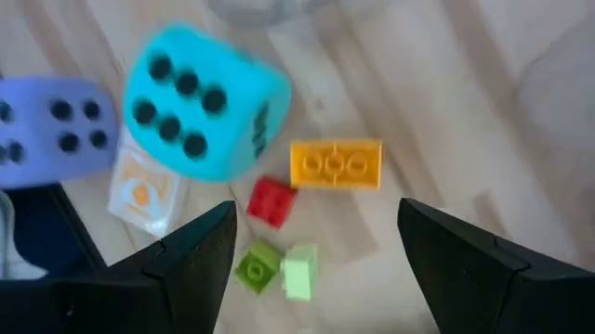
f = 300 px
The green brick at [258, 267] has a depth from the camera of 9.8 in.
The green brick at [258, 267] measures 1.1 in across.
